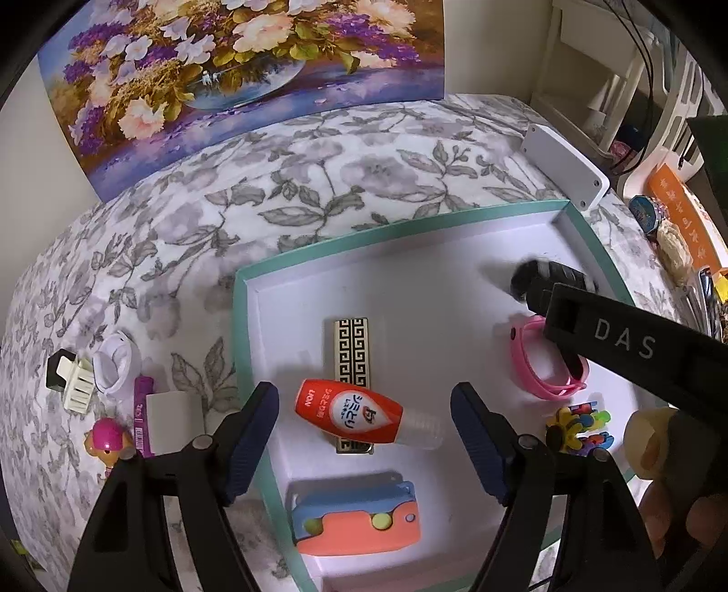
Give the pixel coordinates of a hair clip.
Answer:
(68, 383)

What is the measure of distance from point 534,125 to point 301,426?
38.2 cm

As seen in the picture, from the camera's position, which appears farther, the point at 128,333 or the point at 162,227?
the point at 162,227

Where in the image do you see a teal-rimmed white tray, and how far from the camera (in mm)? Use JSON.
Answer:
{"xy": [241, 327], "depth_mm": 165}

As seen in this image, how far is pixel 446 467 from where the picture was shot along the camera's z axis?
14.4 cm

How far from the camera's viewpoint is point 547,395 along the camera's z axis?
0.476 feet

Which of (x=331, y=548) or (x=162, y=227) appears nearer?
(x=331, y=548)

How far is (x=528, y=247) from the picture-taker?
20.4cm

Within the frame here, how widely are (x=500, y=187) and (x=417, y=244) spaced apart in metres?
0.13

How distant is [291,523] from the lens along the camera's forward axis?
121 mm

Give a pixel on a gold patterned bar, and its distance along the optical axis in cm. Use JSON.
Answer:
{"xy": [351, 351], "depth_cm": 16.1}

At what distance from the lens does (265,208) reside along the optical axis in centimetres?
23.8

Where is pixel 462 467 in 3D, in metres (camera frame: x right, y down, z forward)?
(0.060, 0.094, 0.143)

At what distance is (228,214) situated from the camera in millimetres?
239

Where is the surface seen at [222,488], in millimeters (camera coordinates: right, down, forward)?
(-37, 46, 56)

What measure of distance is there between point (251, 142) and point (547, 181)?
1.205 ft

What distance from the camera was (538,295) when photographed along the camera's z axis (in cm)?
13.3

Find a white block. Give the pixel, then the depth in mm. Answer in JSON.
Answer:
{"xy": [175, 419], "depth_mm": 140}

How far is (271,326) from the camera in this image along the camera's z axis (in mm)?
188

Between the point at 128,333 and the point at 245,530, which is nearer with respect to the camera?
the point at 245,530

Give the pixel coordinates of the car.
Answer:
(546, 273)

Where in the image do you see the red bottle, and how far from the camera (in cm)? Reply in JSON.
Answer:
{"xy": [348, 412], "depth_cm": 12.7}

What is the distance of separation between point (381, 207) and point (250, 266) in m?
0.12
